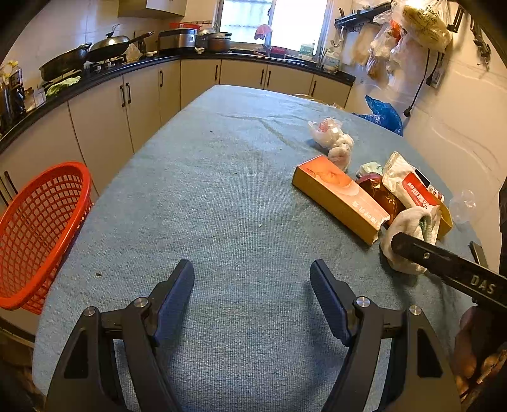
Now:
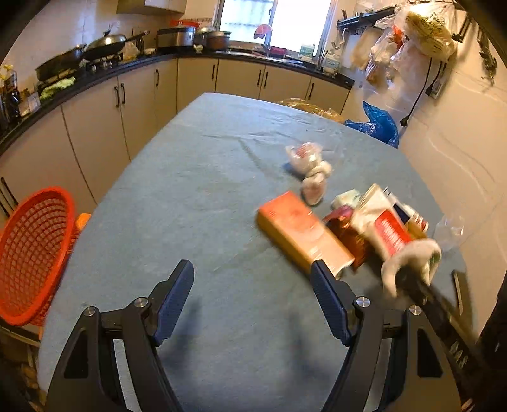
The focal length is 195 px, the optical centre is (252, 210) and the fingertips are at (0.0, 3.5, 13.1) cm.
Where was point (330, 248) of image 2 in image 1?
[368, 204]
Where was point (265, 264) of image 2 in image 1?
[308, 222]
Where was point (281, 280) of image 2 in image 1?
[326, 237]
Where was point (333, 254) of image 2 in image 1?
[372, 210]
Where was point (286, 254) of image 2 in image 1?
[328, 212]
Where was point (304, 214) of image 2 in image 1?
[339, 174]
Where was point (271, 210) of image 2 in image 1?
[309, 169]
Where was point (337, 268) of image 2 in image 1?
[379, 222]
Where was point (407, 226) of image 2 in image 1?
[429, 191]
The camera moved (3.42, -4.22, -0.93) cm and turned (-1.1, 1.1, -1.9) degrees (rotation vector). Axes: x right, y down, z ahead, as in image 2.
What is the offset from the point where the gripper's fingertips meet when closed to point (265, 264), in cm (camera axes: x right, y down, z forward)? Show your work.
In image 1: (308, 222)
Lens distortion: small
Corrected for the turn = (308, 222) rotated by (1.1, -1.1, 1.9) degrees = (304, 220)
Shift in y = 220 - 264 = -44 px
Pixels from centre = 220 - 210 = 10 px
Depth = (focal length * move down - pixels from centre * move ahead) / shift = (195 * (-4.22) - 10 * (-0.93)) / (-44) = (-822.9 - (-9.3)) / (-44) = -813.6 / (-44) = 18.5 cm
Right of the camera ≈ 1.3 cm
Down from the camera ≈ 5.3 cm
From the fingertips = (right, down, depth) - fingertips = (1.3, 5.3, 18.5) - (0.0, 3.5, 13.1) = (1.3, 1.8, 5.4) cm
Is that point where the fingertips would close? no
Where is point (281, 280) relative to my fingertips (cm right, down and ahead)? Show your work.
In image 1: (326, 237)
Lens distortion: small
Corrected for the turn = (326, 237) rotated by (1.1, -1.1, 1.9) degrees = (321, 235)
Shift in y = 235 - 280 = -45 px
Pixels from centre = 235 - 210 = 25 px
Depth = (focal length * move down - pixels from centre * move ahead) / shift = (195 * (-4.22) - 25 * (-0.93)) / (-45) = (-822.9 - (-23.25)) / (-45) = -799.65 / (-45) = 17.8 cm
Right of the camera ≈ 2.8 cm
Down from the camera ≈ 6.7 cm
From the fingertips = (right, down, depth) - fingertips = (2.8, 6.7, 17.8) - (0.0, 3.5, 13.1) = (2.8, 3.2, 4.7) cm
Is that point where the fingertips would close? no
